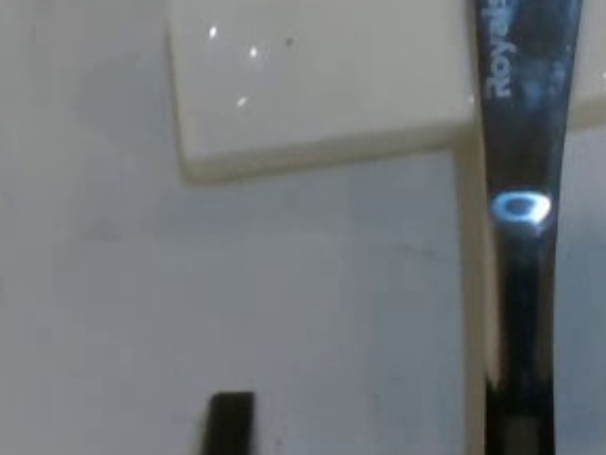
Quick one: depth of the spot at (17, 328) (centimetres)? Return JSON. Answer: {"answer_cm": 23.0}
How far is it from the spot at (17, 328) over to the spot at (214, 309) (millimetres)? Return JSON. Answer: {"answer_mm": 37}
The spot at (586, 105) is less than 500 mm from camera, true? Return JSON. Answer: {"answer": true}
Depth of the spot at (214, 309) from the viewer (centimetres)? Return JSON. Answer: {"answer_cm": 22.5}
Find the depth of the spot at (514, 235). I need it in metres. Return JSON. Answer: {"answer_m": 0.209}
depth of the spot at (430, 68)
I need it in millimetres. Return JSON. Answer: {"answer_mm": 211}
